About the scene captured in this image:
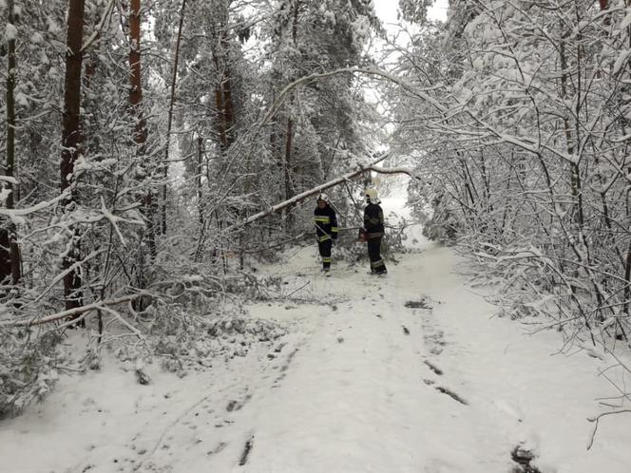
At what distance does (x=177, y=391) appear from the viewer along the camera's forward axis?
178 inches

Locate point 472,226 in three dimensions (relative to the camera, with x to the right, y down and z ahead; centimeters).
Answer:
(321, -20, 860)

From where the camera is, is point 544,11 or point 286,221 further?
point 286,221

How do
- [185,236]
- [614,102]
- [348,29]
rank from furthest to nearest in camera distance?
[348,29]
[185,236]
[614,102]

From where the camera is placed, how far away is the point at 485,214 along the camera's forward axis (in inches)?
297

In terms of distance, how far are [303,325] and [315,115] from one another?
9174 mm

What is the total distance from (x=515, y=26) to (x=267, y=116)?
146 inches

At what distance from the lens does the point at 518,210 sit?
6.43 m

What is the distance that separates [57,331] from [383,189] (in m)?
20.1

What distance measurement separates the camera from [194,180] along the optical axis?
738 centimetres

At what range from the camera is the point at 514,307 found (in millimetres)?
5438

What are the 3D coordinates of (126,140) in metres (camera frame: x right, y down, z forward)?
(-2.66, -1.36, 5.94)

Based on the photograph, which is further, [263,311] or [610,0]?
[263,311]

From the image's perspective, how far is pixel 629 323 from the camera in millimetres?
4602

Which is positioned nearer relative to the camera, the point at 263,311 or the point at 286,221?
the point at 263,311

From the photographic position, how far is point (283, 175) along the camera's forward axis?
14.2 m

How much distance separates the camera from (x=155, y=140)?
20.0 feet

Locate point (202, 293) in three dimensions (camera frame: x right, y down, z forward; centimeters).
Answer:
(-173, 87, 649)

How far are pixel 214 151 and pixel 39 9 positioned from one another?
9414mm

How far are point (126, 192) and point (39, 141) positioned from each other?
12.0 ft

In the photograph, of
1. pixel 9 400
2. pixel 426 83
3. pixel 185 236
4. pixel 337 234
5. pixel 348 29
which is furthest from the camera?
pixel 348 29

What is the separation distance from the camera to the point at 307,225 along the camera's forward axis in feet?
46.4

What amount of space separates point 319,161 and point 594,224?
1017 cm
